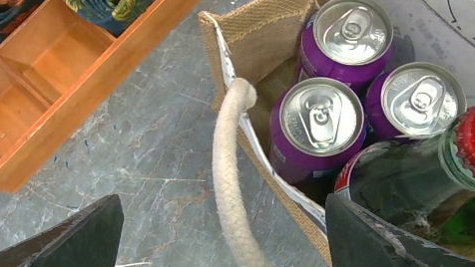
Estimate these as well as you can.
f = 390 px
Q1. Is the gripper to the left of the bag at (444,28) in the image?
A1. yes

Q2. Checking alignment with the Coca-Cola bottle at (415,184): does the arm go left or right? Tell me briefly.
A2. Confirmed: right.

Q3. how far forward must the claw go to be level with the bag at (444,28)
Tell me briefly.
A3. That'd be 142 mm.

Q4. What distance along the pointing axis separates the jaws from the Coca-Cola bottle at (415,184)? Tell me briefly.
A4. Close to 13 mm.

